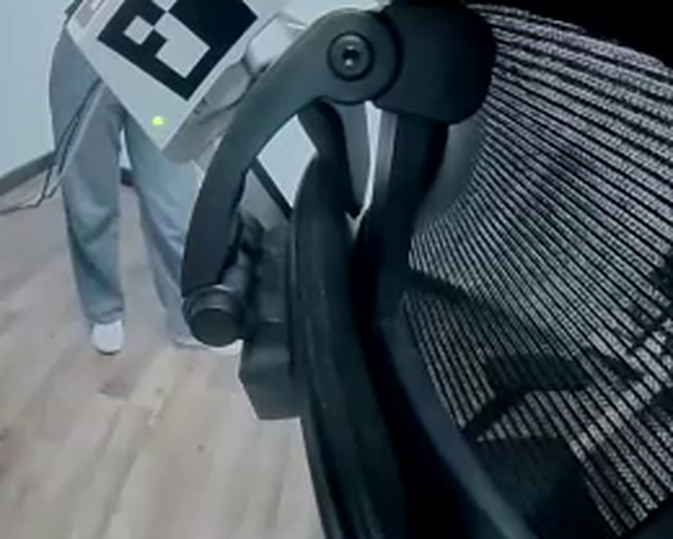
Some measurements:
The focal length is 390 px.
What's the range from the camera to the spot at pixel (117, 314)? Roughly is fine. Around 126cm
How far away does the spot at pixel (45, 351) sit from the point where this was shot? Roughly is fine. Around 114cm
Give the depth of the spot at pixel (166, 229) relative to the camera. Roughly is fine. Around 111cm
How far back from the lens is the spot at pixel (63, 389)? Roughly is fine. Around 104cm
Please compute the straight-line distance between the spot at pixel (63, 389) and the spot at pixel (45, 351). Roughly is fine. Around 19cm
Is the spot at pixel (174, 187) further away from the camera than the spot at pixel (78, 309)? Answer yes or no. No
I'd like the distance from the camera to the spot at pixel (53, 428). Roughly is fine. Around 93cm
